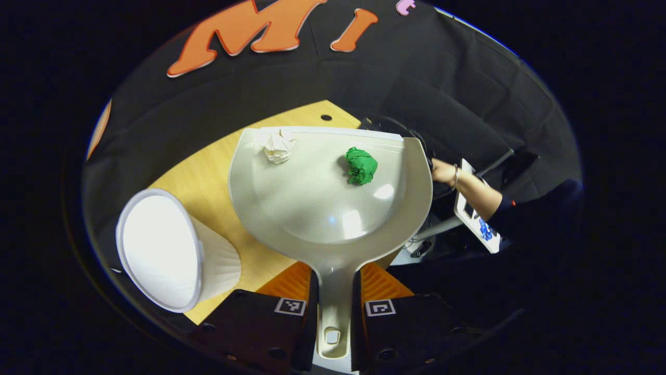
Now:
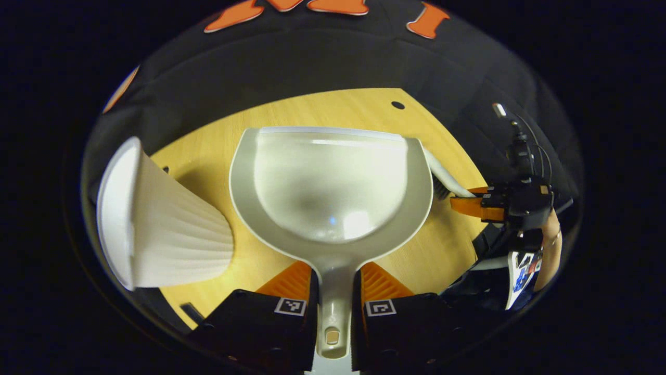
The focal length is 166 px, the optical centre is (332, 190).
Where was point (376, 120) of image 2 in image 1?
hidden
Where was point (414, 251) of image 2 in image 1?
hidden
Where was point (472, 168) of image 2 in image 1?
hidden
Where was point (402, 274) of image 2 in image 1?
hidden
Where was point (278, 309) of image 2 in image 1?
on the gripper
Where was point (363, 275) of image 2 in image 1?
on the gripper
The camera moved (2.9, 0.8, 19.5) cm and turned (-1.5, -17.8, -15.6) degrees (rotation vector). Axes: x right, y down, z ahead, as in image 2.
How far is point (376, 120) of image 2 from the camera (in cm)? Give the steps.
In image 1: hidden, so can't triangulate
Depth by eye: about 40.3 cm
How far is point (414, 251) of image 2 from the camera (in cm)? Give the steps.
In image 1: hidden, so can't triangulate
Depth by eye: about 27.4 cm
